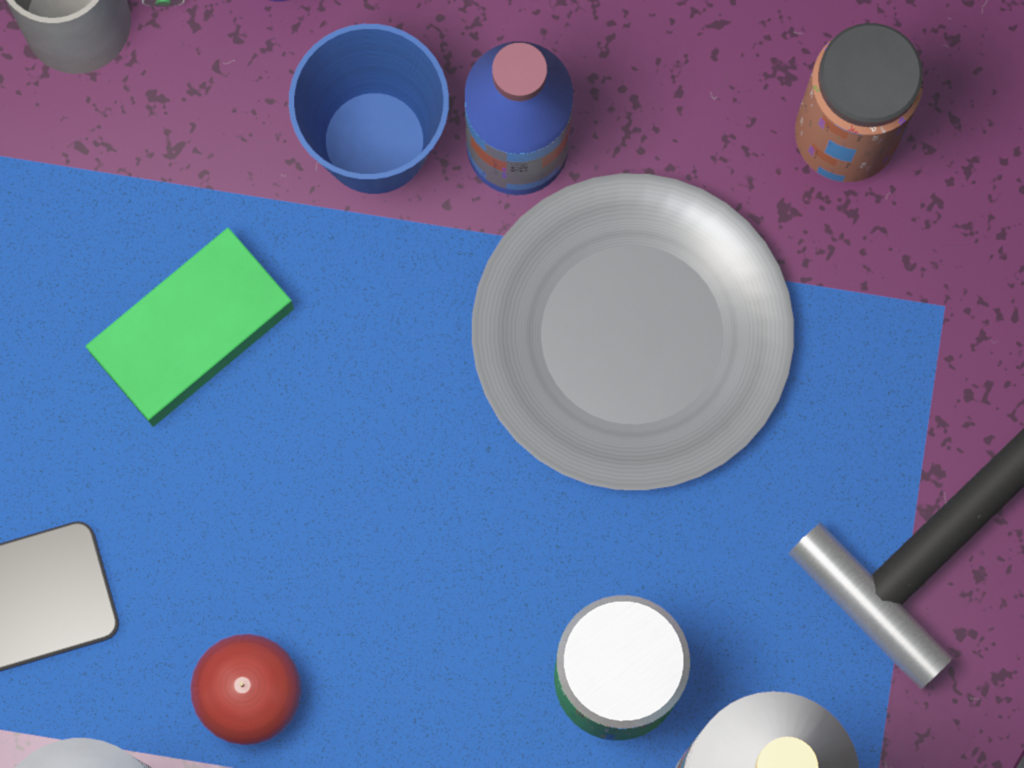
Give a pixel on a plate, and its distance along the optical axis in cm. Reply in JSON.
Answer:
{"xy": [632, 331], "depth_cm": 207.9}

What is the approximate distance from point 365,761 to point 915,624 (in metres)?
0.330

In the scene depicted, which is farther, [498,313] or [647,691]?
[498,313]

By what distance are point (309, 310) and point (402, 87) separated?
0.472 ft

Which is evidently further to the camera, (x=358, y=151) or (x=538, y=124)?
(x=358, y=151)

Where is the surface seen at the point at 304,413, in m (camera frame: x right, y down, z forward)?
(-0.123, 0.017, 2.074)

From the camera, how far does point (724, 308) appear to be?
208.0 centimetres

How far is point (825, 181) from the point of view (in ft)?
6.888

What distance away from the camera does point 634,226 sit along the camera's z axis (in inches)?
82.09

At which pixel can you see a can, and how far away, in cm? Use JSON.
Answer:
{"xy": [621, 667], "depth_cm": 193.9}

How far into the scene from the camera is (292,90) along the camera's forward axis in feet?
6.581

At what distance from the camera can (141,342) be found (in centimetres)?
205.1

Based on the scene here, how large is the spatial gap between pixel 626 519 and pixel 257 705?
0.248 meters

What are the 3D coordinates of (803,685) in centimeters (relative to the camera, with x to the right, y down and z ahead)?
(17.1, 17.7, 204.8)

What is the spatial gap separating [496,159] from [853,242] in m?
0.231

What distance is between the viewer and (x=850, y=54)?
196.3 cm

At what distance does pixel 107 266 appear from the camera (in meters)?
2.089

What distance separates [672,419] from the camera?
6.789ft

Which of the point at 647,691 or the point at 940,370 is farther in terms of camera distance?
the point at 940,370
